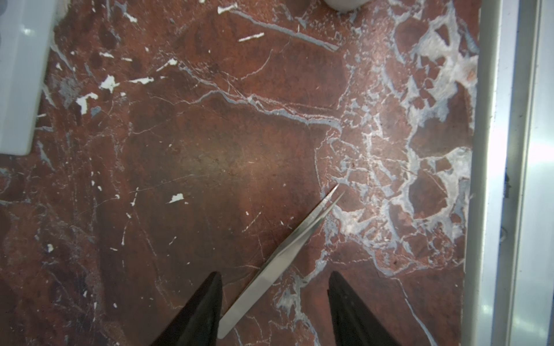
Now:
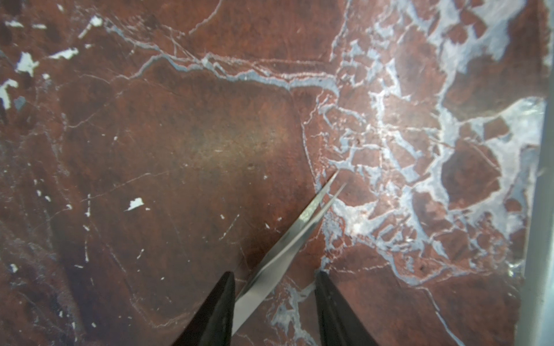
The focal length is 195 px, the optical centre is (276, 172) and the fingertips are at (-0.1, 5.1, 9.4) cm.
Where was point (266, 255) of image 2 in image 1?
[279, 246]
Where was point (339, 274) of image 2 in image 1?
[334, 265]
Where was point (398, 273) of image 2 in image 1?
[378, 265]
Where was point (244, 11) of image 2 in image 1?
[282, 71]
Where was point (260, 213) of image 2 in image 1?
[278, 212]
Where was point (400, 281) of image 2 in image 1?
[379, 272]
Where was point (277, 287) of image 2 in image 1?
[284, 273]
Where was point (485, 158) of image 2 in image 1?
[437, 184]
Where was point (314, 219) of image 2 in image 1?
[318, 219]
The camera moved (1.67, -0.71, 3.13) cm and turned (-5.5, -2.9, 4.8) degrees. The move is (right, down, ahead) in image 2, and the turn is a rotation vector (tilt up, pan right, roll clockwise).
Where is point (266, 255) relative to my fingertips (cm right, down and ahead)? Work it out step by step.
Match in image 1: (279, 246)
Lens distortion: small
Corrected for the turn = (279, 246) rotated by (5.5, 2.9, -4.8) degrees = (294, 225)
Shift in y = 225 - 255 = -30 px
Pixels from centre = 225 - 172 = 53 px
Depth = (focal length * move down - pixels from centre * move ahead) / shift = (195 * (-0.71) - 53 * 3.13) / (-30) = (-138.45 - 165.89) / (-30) = -304.34 / (-30) = 10.1 cm
Right of the camera ~ -0.5 cm
Down from the camera ~ 4.0 cm
From the fingertips = (right, down, depth) - fingertips = (-0.5, 4.0, 10.1) - (-0.1, 5.1, 9.4) = (-0.4, -1.1, 0.7) cm
If I closed now, would that point be between the fingertips? maybe
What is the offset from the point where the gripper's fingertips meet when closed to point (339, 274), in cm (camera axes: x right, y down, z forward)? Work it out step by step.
Match in image 1: (334, 265)
Lens distortion: small
Corrected for the turn = (334, 265) rotated by (5.5, 2.9, -4.8) degrees = (349, 239)
Shift in y = 239 - 274 = -35 px
Pixels from centre = 239 - 172 = 67 px
Depth = (focal length * move down - pixels from centre * move ahead) / shift = (195 * (-0.71) - 67 * 3.13) / (-35) = (-138.45 - 209.71) / (-35) = -348.16 / (-35) = 9.9 cm
Right of the camera ~ 3.2 cm
Down from the camera ~ 4.9 cm
From the fingertips = (right, down, depth) - fingertips = (3.2, 4.9, 9.9) - (-0.1, 5.1, 9.4) = (3.3, -0.2, 0.5) cm
If I closed now, would that point be between the fingertips? maybe
